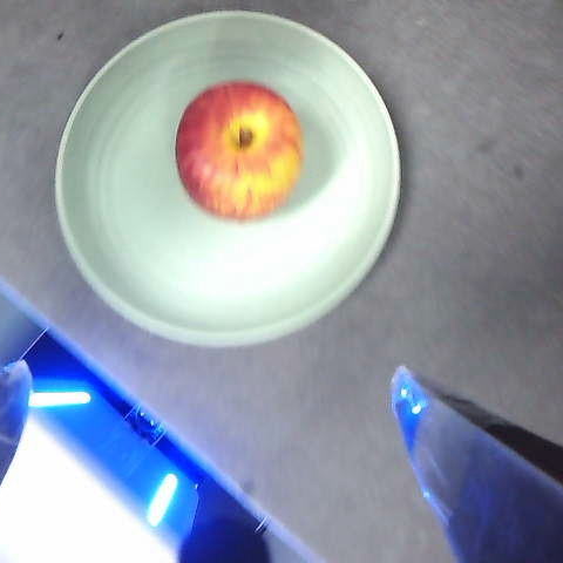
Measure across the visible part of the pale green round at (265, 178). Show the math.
True span ≈ 20.2 cm
Endpoints: (55, 178), (400, 178)
Span in pixels = 400 - 55 = 345 px
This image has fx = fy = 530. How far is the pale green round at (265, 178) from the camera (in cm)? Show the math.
Distance = focal length × true span / span in pixels = 530 × 20.2 / 345 = 31.0 cm
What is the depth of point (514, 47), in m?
0.319
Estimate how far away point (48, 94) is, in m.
0.352
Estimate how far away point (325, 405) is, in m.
0.314
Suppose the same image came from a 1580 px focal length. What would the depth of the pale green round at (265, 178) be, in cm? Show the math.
Distance = focal length × true span / span in pixels = 1580 × 20.2 / 345 = 92.5 cm
